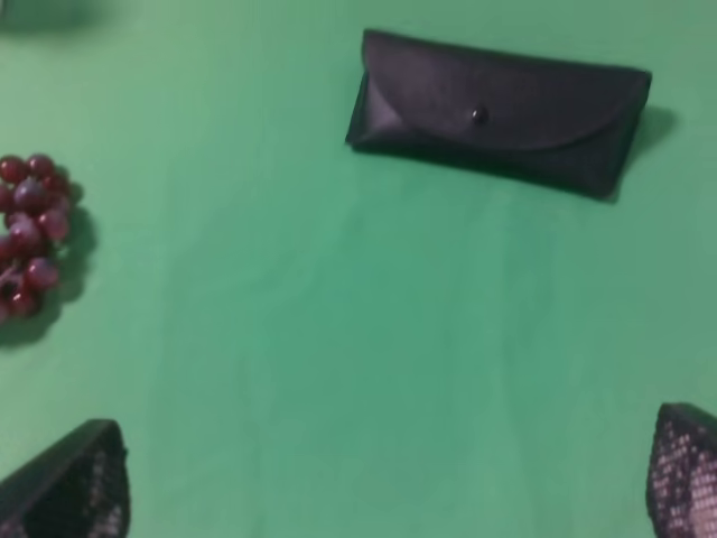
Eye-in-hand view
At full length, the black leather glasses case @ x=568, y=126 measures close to 0.160 m.
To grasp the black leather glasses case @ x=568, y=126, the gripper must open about 0.067 m.
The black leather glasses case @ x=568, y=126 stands 0.039 m high.
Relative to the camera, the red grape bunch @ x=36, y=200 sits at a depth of 0.394 m.
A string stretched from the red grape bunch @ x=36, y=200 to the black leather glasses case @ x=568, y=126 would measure 0.306 m.
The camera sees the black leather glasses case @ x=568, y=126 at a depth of 0.377 m.
